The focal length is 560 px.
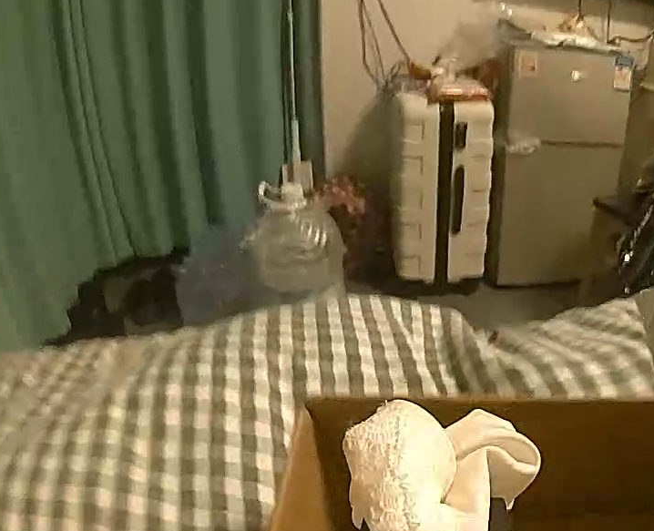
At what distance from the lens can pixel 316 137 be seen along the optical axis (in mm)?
2033

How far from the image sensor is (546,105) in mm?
1546

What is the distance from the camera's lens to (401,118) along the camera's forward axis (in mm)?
1552

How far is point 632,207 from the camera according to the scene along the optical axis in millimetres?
1233

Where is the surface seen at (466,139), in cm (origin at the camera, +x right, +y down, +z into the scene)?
(38.4, -36.8, 154.9)

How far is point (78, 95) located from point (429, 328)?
1850mm

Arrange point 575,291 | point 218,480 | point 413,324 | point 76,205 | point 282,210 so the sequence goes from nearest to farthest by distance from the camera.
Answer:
point 218,480
point 413,324
point 282,210
point 575,291
point 76,205

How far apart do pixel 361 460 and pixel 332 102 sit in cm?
196.7

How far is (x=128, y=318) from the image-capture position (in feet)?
5.850

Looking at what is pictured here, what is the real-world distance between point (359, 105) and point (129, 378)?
5.700ft

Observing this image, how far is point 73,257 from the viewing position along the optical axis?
6.272 feet

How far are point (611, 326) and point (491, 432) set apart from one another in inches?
11.88

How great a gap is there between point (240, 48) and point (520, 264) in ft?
4.070

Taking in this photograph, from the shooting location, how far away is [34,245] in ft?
5.294

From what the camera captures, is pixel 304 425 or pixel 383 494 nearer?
pixel 383 494

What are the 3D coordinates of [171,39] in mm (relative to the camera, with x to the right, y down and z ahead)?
(-572, -813, 1841)

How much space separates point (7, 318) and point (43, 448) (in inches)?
50.29

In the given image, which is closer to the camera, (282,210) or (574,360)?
(574,360)

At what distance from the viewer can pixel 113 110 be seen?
1939 millimetres

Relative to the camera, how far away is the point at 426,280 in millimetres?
1767

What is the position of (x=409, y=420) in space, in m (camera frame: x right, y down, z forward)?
(0.015, 0.029, 0.102)

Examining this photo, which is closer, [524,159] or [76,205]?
[524,159]

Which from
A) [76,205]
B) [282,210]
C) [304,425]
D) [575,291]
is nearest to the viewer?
[304,425]
